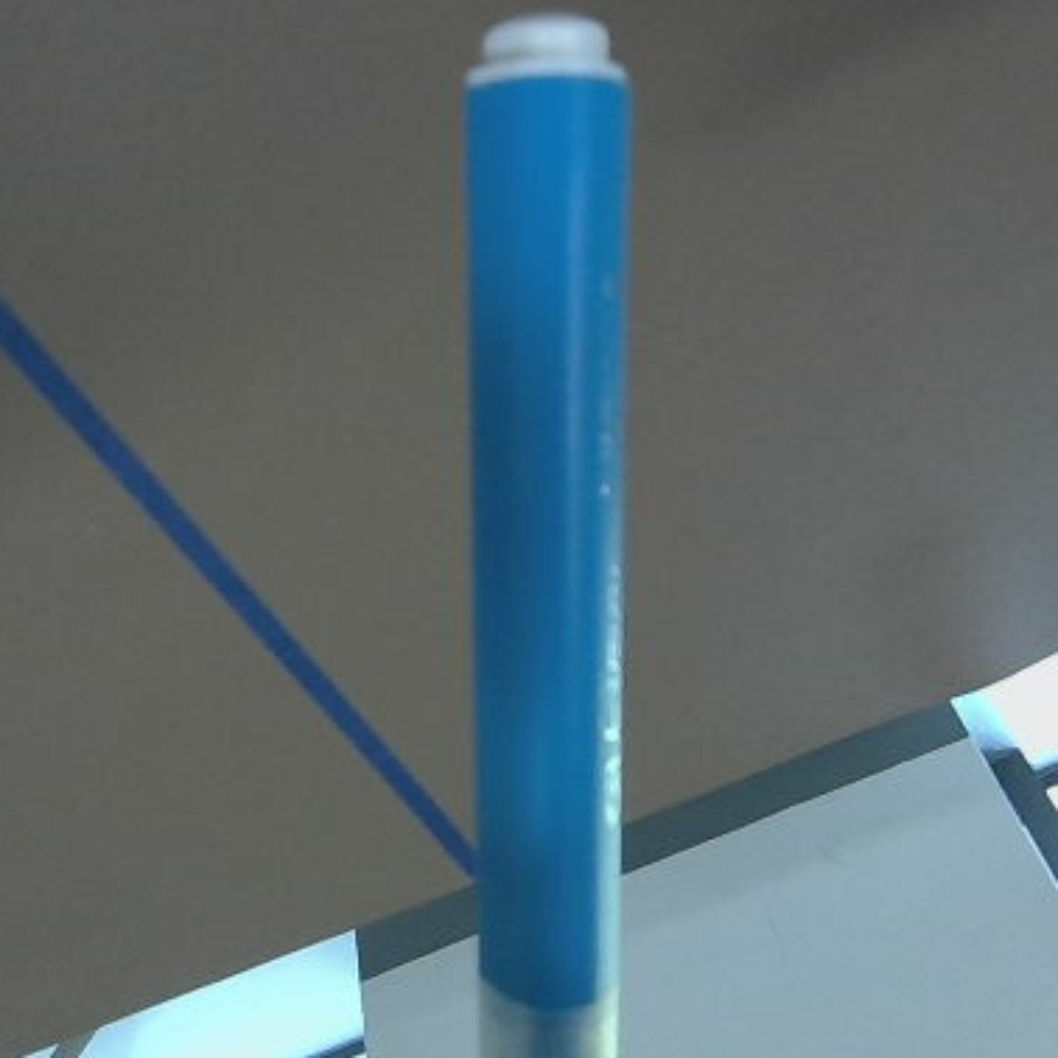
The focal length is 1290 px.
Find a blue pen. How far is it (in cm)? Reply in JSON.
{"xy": [547, 88], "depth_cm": 9.6}
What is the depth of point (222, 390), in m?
0.379
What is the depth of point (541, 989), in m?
0.116
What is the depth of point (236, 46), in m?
0.318
